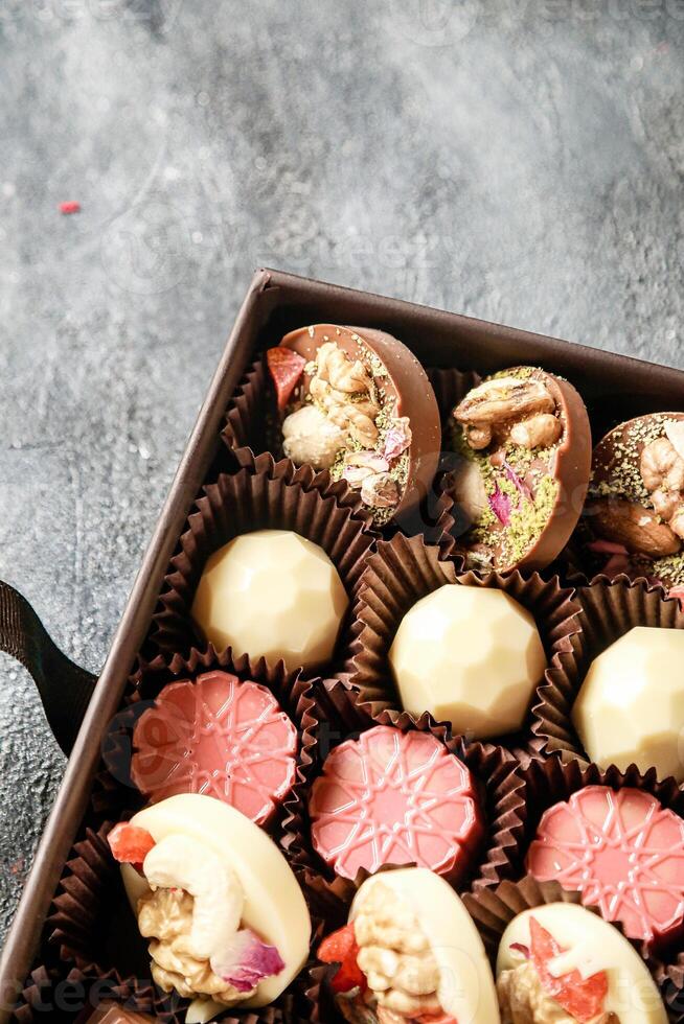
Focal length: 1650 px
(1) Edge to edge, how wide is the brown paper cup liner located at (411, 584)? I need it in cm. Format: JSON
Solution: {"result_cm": 4.2}
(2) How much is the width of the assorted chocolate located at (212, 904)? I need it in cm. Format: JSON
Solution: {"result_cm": 2.6}
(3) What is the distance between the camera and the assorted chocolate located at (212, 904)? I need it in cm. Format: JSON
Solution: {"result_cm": 26.4}
